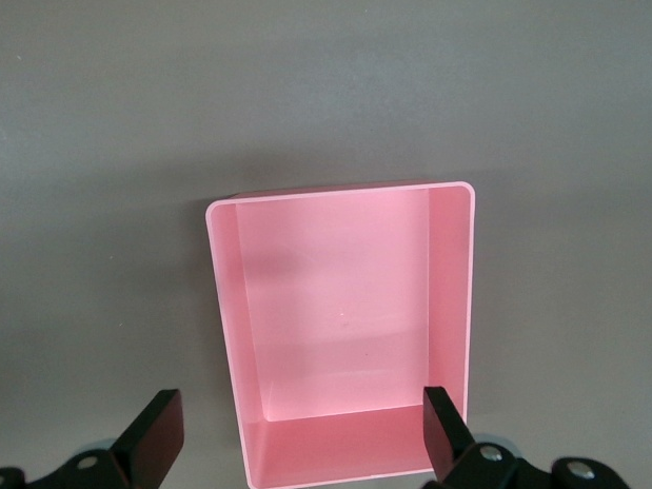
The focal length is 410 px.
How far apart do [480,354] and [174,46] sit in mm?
504

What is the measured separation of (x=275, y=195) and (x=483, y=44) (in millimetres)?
274

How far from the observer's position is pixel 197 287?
0.47 meters

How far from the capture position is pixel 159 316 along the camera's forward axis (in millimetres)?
480

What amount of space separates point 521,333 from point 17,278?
608 millimetres

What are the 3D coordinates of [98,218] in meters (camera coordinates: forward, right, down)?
(0.444, -0.248, -0.028)

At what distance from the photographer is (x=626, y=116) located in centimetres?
45.4

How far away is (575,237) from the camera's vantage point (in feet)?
1.61

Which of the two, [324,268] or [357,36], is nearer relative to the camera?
[357,36]

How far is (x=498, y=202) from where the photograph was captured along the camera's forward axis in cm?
47.2

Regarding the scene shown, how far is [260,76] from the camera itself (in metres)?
0.42

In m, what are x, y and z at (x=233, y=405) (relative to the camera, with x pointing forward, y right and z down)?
(0.520, -0.119, 0.206)

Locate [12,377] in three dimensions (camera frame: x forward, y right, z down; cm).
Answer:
(48.7, -37.6, 16.0)

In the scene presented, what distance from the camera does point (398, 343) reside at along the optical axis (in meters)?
0.51

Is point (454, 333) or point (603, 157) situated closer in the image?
point (454, 333)

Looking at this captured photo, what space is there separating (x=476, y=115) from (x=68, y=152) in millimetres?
435

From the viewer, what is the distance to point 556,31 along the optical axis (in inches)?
16.74

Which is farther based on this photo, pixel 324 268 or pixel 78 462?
pixel 324 268

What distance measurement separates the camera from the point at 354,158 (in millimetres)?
446

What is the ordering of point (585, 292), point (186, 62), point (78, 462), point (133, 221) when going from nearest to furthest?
point (78, 462) < point (186, 62) < point (133, 221) < point (585, 292)

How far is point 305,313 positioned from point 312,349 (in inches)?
1.96

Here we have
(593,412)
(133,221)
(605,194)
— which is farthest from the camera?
(593,412)

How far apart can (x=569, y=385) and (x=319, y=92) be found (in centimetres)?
50.5
